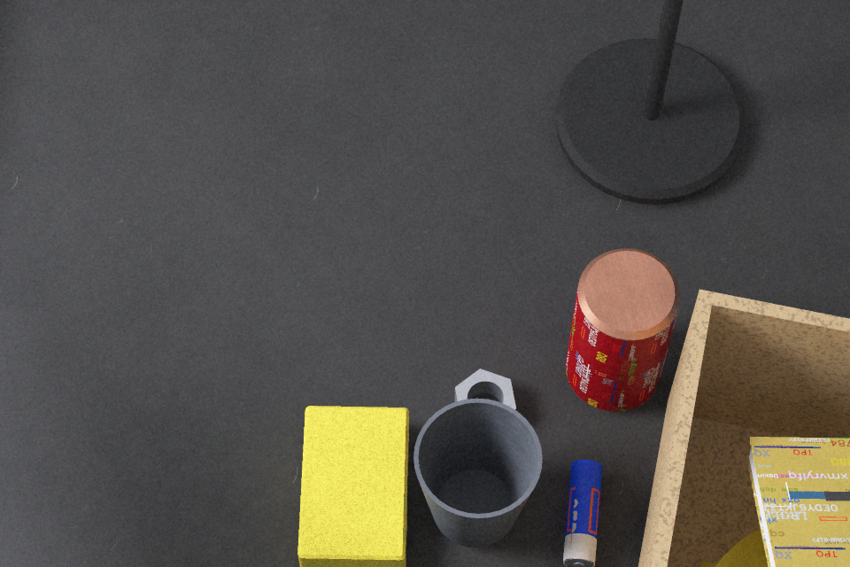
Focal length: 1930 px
### How wide does the hand have to open to take the can at pixel (622, 329)?
[1] 4 centimetres
[2] 10 centimetres
[3] 16 centimetres
[4] 6 centimetres
4

